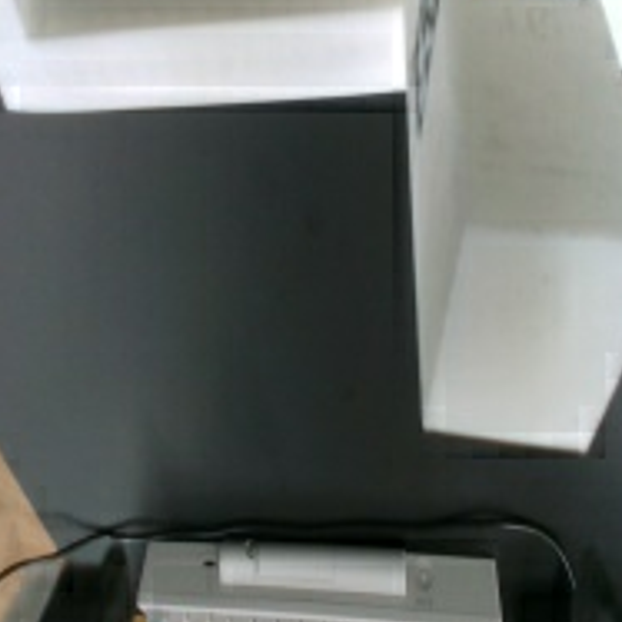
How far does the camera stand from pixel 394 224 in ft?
0.906

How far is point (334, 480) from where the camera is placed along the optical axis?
396 millimetres

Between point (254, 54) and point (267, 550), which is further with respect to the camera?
point (267, 550)

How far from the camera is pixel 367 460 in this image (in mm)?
380

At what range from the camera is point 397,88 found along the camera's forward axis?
202mm

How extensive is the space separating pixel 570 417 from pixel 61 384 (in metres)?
0.360

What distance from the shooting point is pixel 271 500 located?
41.9 cm

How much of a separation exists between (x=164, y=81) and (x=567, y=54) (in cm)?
16.0

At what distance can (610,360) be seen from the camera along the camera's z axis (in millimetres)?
86

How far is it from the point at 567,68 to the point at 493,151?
0.80 inches

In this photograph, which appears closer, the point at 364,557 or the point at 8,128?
the point at 8,128

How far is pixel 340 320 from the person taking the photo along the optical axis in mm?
316

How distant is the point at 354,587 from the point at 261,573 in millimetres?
78

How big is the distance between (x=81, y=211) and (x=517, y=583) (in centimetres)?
36.9

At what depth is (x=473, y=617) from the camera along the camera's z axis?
1.333 ft

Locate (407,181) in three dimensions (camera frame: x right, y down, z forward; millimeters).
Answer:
(48, -37, 263)

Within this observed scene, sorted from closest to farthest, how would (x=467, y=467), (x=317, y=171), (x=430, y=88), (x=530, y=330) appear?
(x=530, y=330) → (x=430, y=88) → (x=317, y=171) → (x=467, y=467)

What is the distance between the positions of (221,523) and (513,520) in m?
0.235

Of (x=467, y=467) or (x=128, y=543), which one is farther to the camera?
(x=128, y=543)

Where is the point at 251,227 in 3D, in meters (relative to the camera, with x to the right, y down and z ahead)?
(-0.033, -0.026, 0.290)

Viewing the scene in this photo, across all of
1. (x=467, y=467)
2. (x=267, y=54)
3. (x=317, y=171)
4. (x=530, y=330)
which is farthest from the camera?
(x=467, y=467)

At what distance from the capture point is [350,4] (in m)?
0.194

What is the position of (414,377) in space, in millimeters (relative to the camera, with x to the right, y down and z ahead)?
(66, 24, 332)
